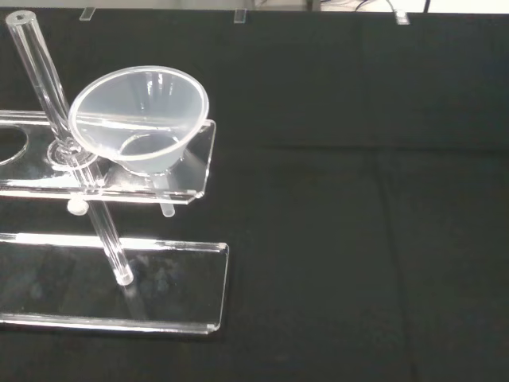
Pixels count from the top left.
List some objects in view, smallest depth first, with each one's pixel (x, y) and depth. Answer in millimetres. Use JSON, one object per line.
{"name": "clear acrylic funnel stand", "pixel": [134, 134], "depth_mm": 339}
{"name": "clear plastic funnel", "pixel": [143, 120], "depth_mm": 349}

